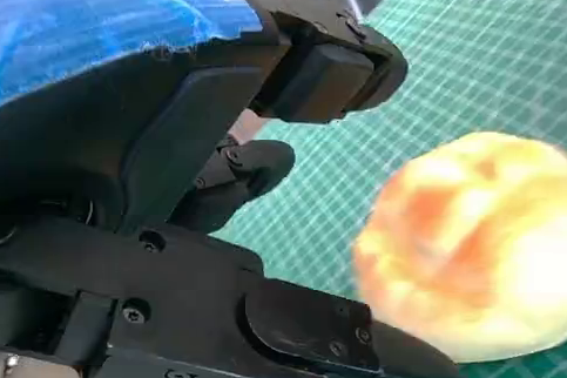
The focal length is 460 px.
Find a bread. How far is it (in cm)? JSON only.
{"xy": [480, 247], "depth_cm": 13.1}
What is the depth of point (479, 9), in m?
0.257
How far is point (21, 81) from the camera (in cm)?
5.3
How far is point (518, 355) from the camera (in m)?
0.145
